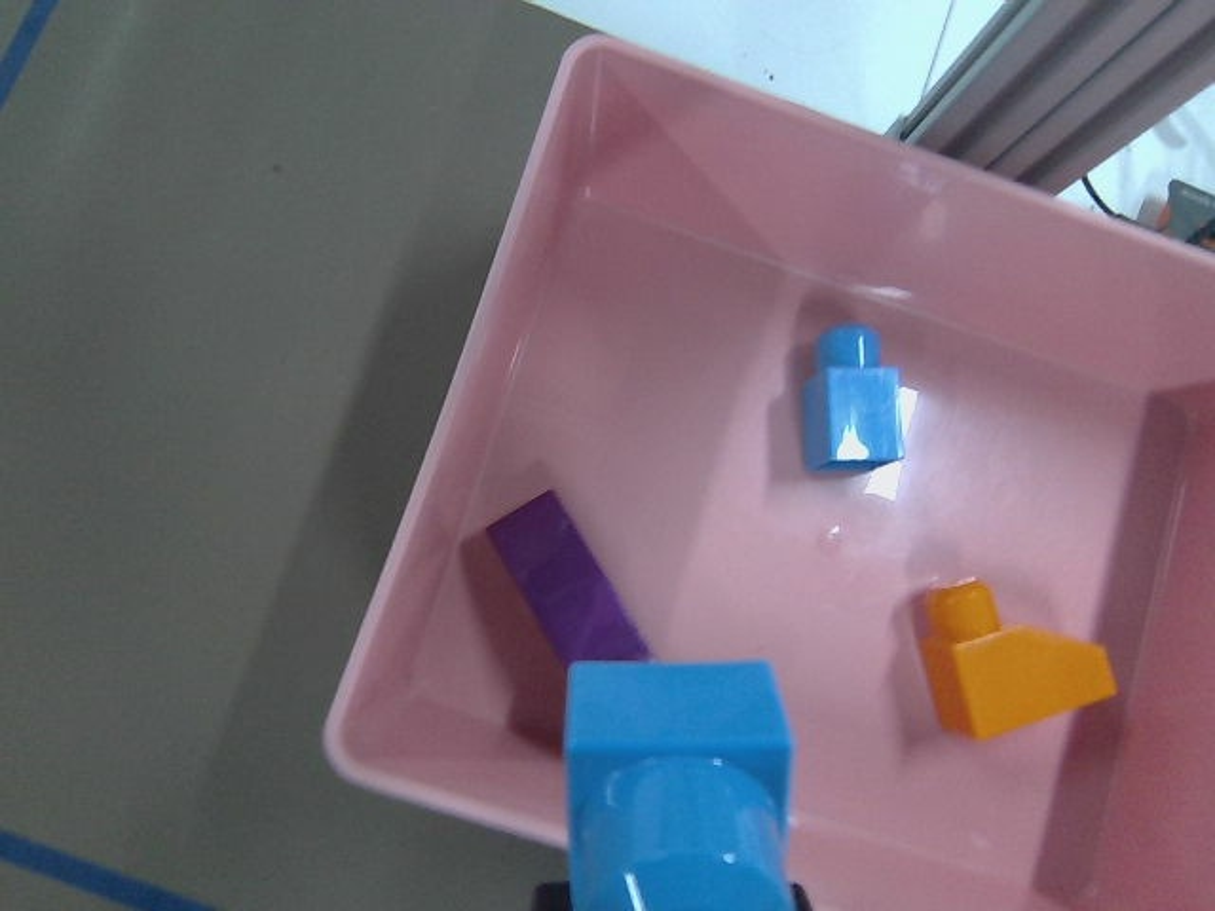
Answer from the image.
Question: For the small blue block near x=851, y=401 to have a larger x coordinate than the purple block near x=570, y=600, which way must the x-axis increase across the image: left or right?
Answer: right

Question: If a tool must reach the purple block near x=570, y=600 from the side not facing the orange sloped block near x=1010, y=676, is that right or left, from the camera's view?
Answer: left

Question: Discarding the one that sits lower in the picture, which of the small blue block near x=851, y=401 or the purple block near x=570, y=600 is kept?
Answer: the small blue block

